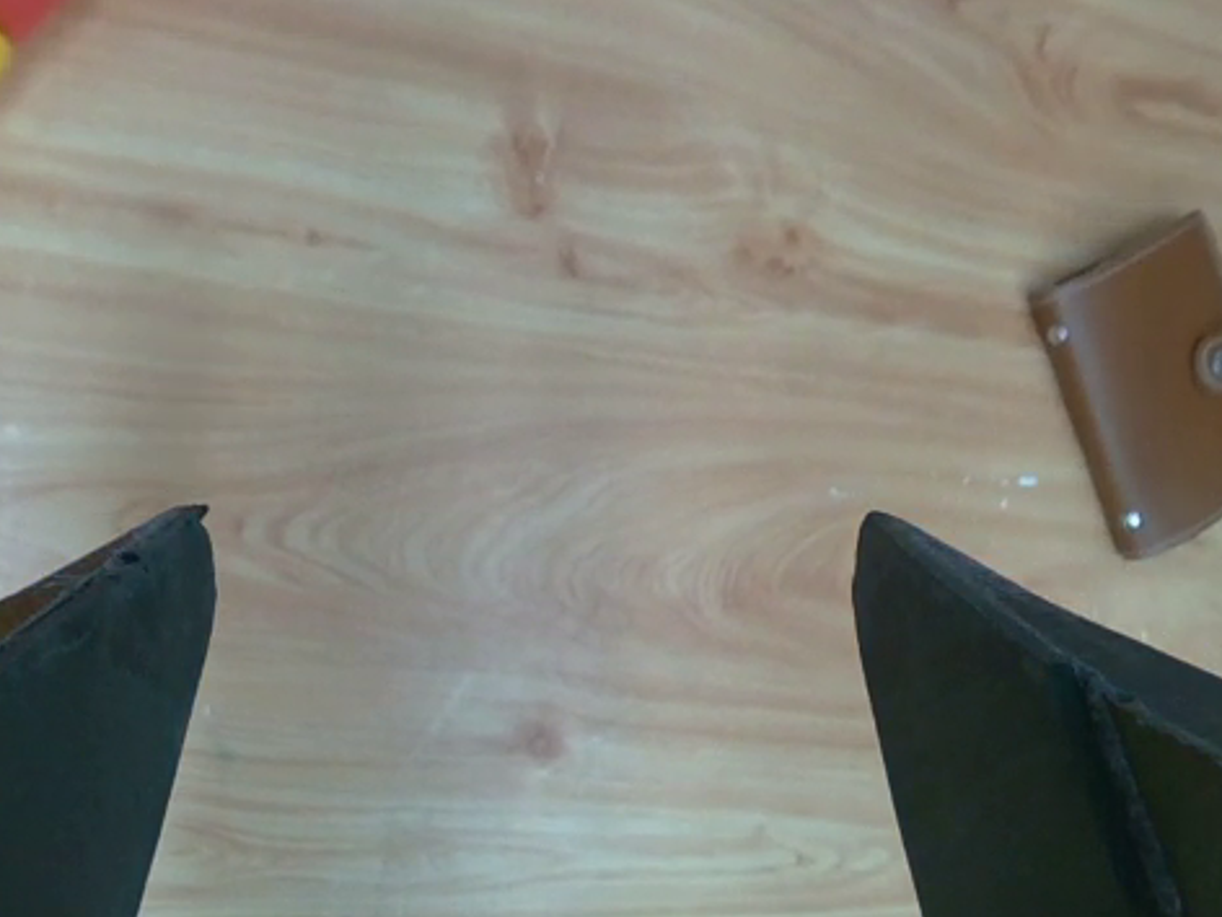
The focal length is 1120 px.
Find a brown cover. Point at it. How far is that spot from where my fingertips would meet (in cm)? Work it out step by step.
Where the fingertips would meet: pixel (529, 531), depth ≈ 14.9 cm
Brown cover: pixel (1148, 343), depth ≈ 39.2 cm
Forward = object depth − fingertip depth = 39.2 − 14.9 = 24.3 cm
Right of the fingertips ≈ 21.6 cm
Down from the fingertips ≈ -3.7 cm
Distance = √(forward² + right² + down²) = √(24.3² + 21.6² + (-3.7)²) = 32.7 cm
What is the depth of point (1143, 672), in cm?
9.3
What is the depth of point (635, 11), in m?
0.347
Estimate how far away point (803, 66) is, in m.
0.368
